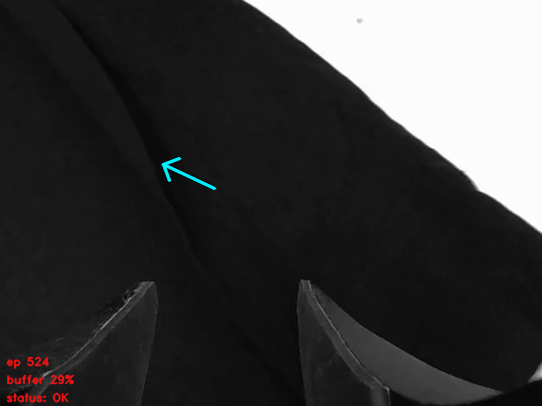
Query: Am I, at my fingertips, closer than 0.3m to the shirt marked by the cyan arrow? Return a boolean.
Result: true
